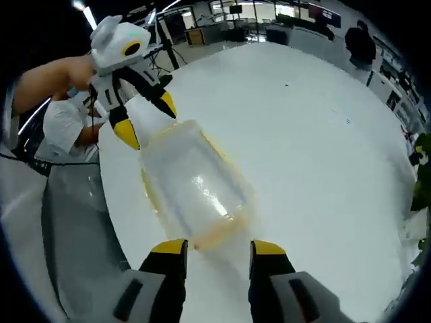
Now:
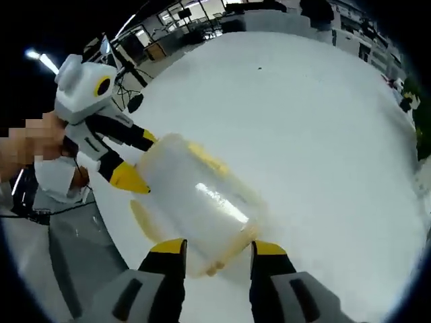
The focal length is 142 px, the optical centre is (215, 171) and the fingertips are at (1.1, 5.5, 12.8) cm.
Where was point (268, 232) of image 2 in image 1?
[253, 225]
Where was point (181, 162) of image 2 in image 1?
[193, 146]
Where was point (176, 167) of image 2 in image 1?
[187, 148]
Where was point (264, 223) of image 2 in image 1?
[252, 216]
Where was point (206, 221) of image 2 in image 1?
[201, 200]
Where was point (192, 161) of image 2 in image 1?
[203, 146]
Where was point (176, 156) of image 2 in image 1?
[190, 140]
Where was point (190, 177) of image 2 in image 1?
[197, 160]
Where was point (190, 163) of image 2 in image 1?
[201, 149]
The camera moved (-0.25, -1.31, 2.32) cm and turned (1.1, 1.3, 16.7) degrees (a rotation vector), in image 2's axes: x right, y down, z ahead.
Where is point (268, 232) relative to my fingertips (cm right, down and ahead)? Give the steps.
Match in image 1: (253, 225)
Lens distortion: too large to triangulate
Estimated depth ≈ 17.3 cm
Right of the camera ≈ 7.2 cm
Down from the camera ≈ 8.4 cm
From the fingertips = (right, down, depth) - fingertips = (7.2, 8.4, 17.3) - (1.1, 5.5, 12.8) = (6.1, 2.9, 4.5) cm
Would the fingertips close on that exact spot? no
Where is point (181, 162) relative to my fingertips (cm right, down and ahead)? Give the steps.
Match in image 1: (193, 146)
Lens distortion: small
Corrected for the turn = (193, 146) rotated by (-1.1, -1.3, -16.7) degrees = (184, 157)
Parallax in y = 157 - 162 = -5 px, too small to triangulate
Estimated depth ≈ 21.6 cm
Right of the camera = (x - centre x) · depth / focal length = (181 - 215) · 21.6 / 142 = -5.2 cm
Down from the camera = (y - centre y) · depth / focal length = (162 - 171) · 21.6 / 142 = -1.4 cm
From the fingertips = (right, down, depth) - fingertips = (-5.2, -1.4, 21.6) - (1.1, 5.5, 12.8) = (-6.3, -6.9, 8.8) cm
Would the fingertips close on that exact spot? no
